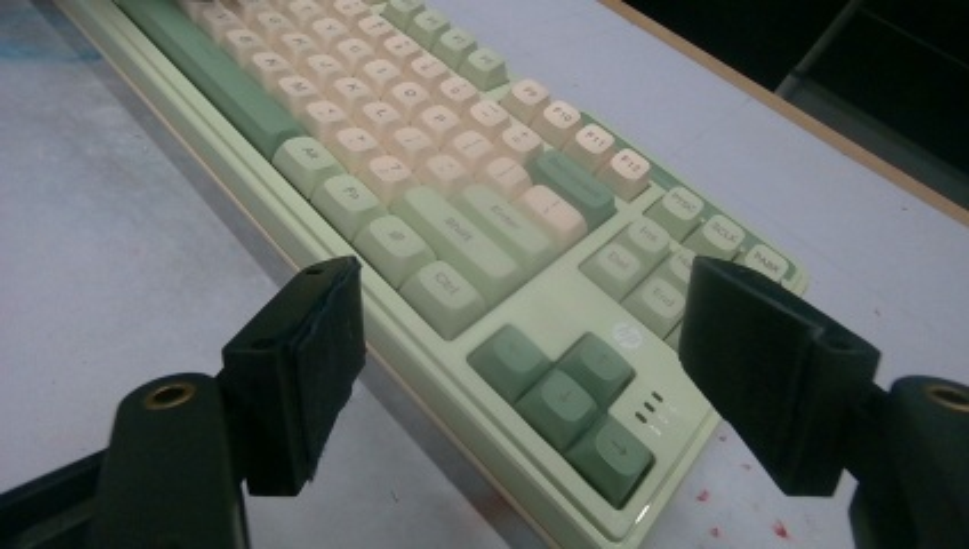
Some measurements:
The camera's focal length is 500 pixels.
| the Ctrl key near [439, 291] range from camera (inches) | 5.9 |
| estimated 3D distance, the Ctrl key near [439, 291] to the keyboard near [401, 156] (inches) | 2.6 |
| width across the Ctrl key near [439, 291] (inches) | 0.9 |
